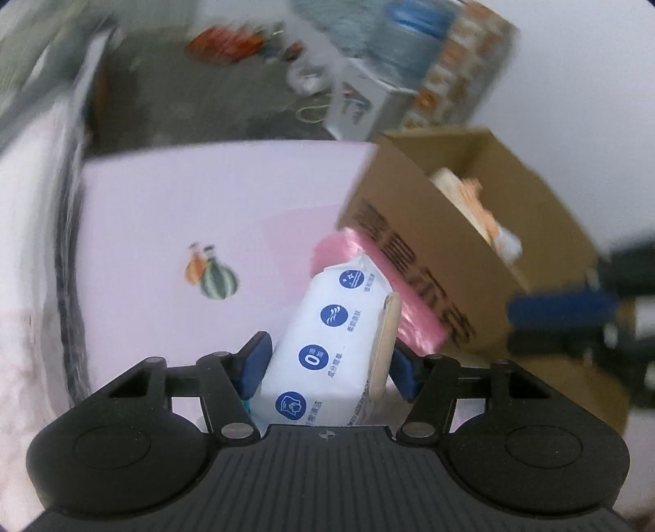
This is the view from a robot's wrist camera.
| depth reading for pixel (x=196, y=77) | 122.7 centimetres |
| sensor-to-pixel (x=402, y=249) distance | 23.2 centimetres |
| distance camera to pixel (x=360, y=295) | 15.4 centimetres |
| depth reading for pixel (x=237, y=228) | 25.4 centimetres |
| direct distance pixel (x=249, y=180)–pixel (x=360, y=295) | 19.8 centimetres |
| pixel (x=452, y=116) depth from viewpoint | 85.8 centimetres |
